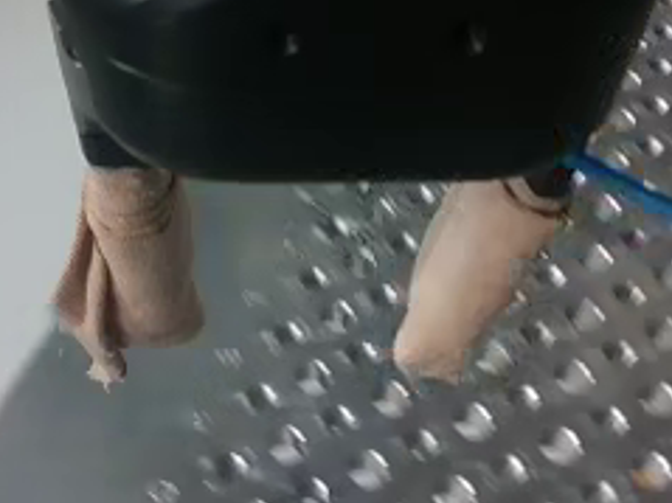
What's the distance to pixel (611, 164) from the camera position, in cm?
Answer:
26.6 centimetres
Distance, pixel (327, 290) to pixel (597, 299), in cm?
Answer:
7.1 centimetres
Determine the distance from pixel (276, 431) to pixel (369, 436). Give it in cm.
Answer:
2.2 centimetres
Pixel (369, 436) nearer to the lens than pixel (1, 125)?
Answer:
Yes
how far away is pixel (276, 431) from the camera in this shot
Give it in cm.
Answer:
20.4 centimetres
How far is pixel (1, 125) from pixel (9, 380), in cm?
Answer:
10.4 centimetres
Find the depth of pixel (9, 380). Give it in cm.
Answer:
21.2 centimetres
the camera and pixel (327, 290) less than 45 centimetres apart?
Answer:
Yes
